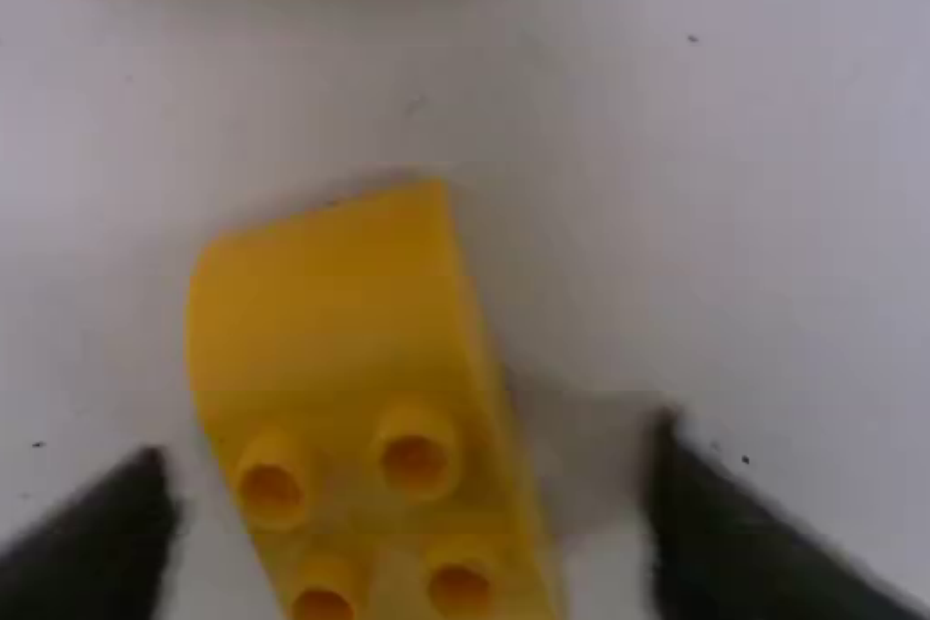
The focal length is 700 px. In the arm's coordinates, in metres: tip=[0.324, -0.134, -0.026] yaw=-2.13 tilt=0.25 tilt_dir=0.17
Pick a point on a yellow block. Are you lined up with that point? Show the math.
Yellow block: pixel (352, 402)
Spot straight below the gripper: (409, 479)
Gap right in the image ≈ -0.002 m
Gap up in the image ≈ 0.021 m
Image right, in the arm's axes = (cos(yaw), sin(yaw)) = (cos(-2.13), sin(-2.13)) = (-0.531, -0.848)
Image up, in the arm's axes = (-sin(yaw), cos(yaw)) = (0.848, -0.531)
Move = gap right × image right + gap up × image up = -0.002 × (-0.531, -0.848) + 0.021 × (0.848, -0.531) = (0.019, -0.009) m
Goal = tip + move = (0.324, -0.134) + (0.019, -0.009) = (0.343, -0.143) m
Length of the move = √(0.019² + (-0.009)²) = 0.021 m
Lined up (within 0.02 m)? 0.021 ≥ 0.02, so no
